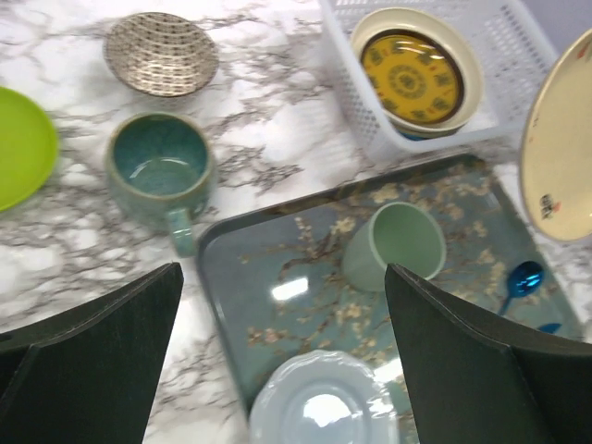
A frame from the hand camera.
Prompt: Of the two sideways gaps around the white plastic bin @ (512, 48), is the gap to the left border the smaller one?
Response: No.

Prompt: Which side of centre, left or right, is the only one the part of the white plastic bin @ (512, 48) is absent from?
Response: Left.

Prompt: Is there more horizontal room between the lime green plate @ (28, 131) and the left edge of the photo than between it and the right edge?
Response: No.

